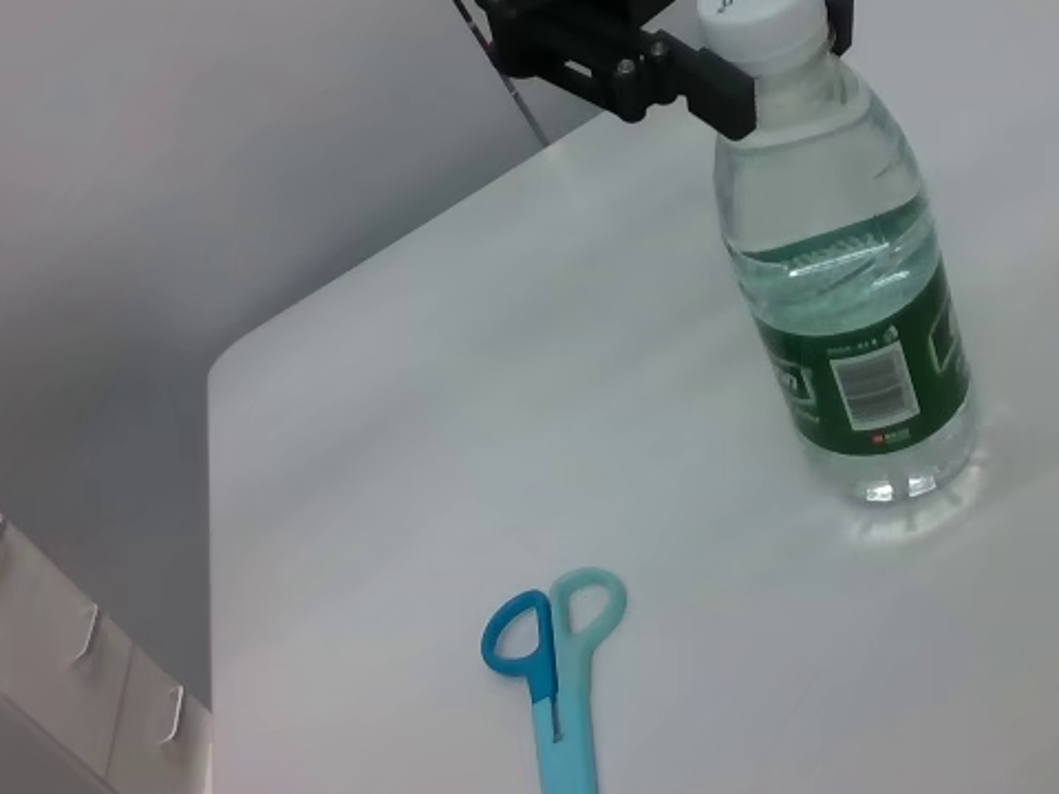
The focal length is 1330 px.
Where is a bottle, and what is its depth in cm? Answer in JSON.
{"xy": [821, 204], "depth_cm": 36.3}
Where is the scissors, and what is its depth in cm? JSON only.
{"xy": [552, 671], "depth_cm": 44.7}
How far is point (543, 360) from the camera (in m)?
0.627
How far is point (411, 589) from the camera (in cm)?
53.0
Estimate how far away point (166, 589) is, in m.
0.891
